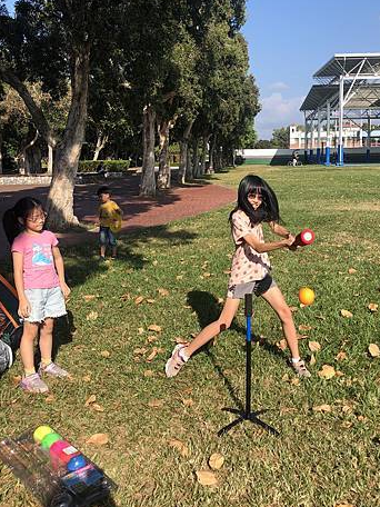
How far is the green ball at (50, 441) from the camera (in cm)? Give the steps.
Edge pixels: (42, 446), (58, 434)
Actual size ≈ 13.0 cm
Size in the image = √((58 − 42)² + (446 − 434)²) = 20 px
Focal length ≈ 520 px
Depth = focal length × actual size / size in the image = 520 × 13.0 / 20 = 338.0 cm
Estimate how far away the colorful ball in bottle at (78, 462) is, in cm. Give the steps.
Edge pixels: (66, 469), (86, 459)
Actual size ≈ 12.8 cm
Size in the image = √((86 − 66)² + (469 − 459)²) = 22 px
Depth = focal length × actual size / size in the image = 520 × 12.8 / 22 = 302.5 cm
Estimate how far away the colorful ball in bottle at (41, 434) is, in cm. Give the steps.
Edge pixels: (34, 439), (48, 426)
Actual size ≈ 12.7 cm
Size in the image = √((48 − 34)² + (439 − 426)²) = 19 px
Depth = focal length × actual size / size in the image = 520 × 12.7 / 19 = 347.6 cm
